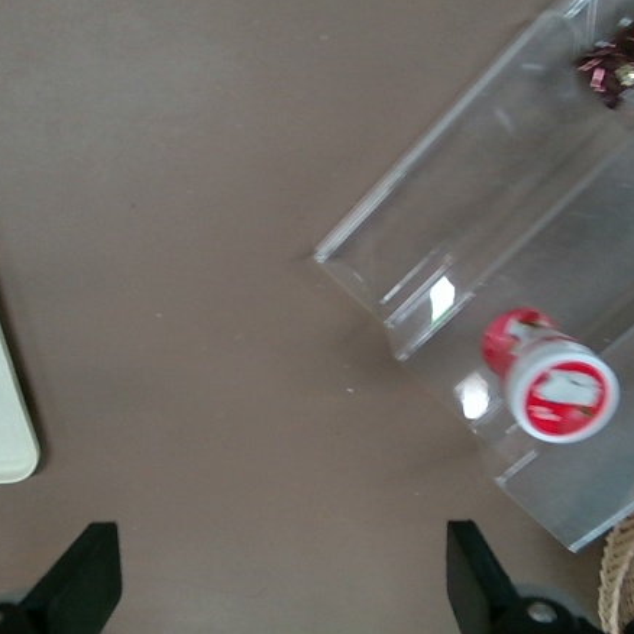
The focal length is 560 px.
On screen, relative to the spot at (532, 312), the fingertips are lower.
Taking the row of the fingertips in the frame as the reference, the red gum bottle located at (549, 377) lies above it.
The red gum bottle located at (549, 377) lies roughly 19.3 centimeters from the fingertips.
